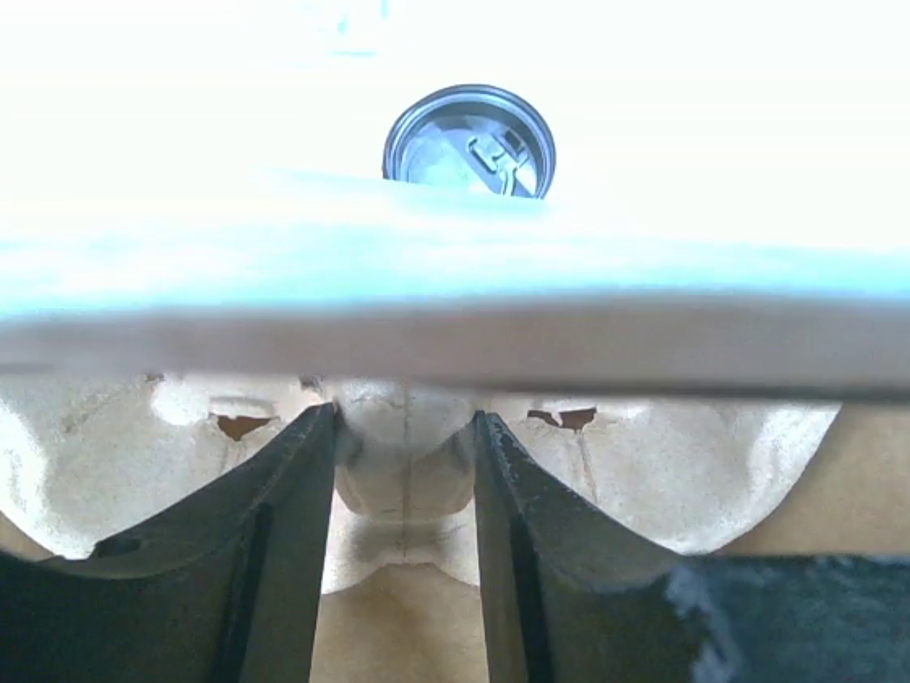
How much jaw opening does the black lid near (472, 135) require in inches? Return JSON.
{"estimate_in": 2.3}
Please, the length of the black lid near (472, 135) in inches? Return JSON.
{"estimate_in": 3.5}
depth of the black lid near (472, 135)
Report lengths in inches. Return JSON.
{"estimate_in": 14.1}
